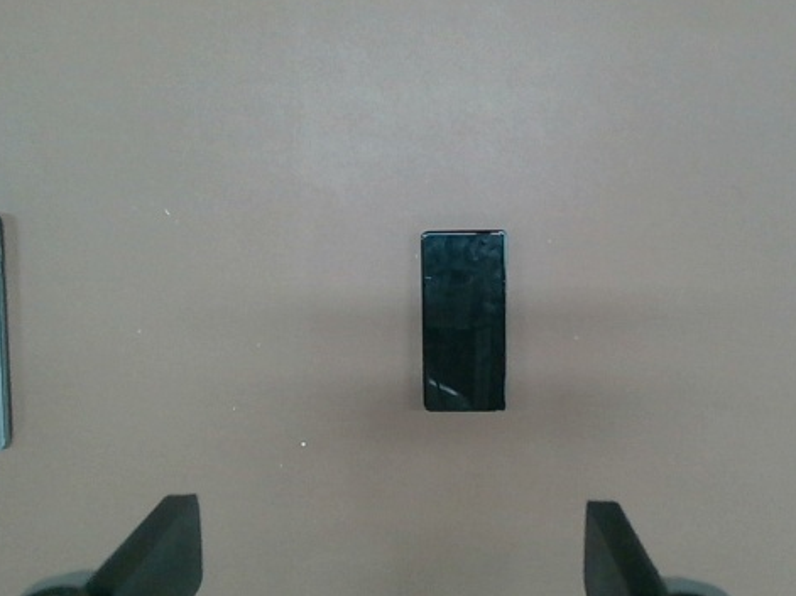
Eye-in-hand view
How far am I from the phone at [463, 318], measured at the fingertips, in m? 0.40
